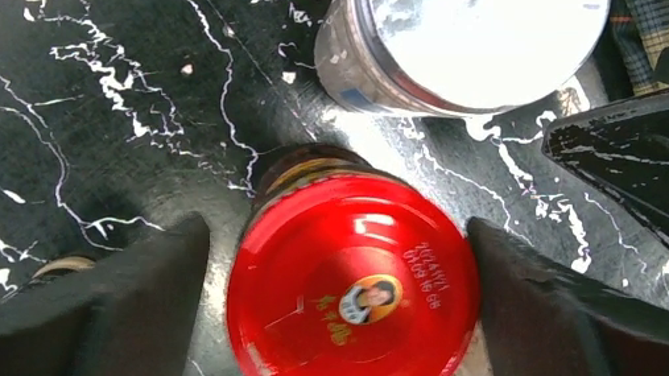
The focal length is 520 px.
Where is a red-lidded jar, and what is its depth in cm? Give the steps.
Pixel: (355, 294)
Endpoints: (237, 255), (470, 334)
Span in pixels = sqrt((470 - 237)**2 + (334 - 255)**2) = 246 px
True span ~ 6.2 cm
Distance from the camera = focal length * true span / span in pixels = 520 * 6.2 / 246 = 13.1 cm
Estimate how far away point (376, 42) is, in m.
0.11
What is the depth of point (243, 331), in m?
0.12
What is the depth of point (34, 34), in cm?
23.7
